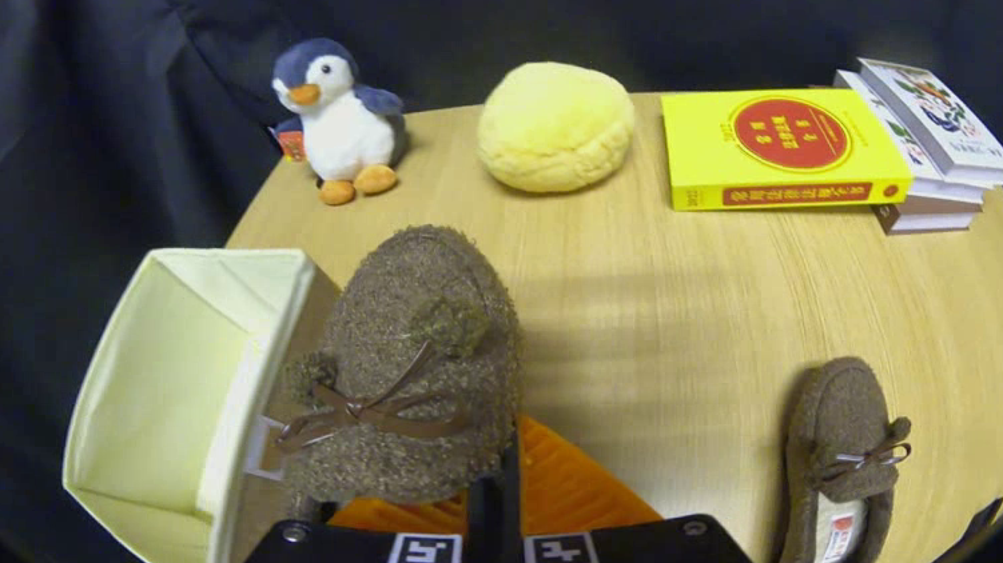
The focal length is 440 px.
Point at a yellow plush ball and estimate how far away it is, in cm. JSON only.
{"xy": [557, 118], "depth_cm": 39.3}
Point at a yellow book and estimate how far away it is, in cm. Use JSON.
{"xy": [771, 147], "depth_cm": 37.4}
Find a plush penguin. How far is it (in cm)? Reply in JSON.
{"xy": [350, 114], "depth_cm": 48.2}
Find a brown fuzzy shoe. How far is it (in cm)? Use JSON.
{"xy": [824, 458], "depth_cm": 18.3}
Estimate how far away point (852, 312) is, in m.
0.286
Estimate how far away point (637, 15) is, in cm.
50.8
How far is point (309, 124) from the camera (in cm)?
49.0
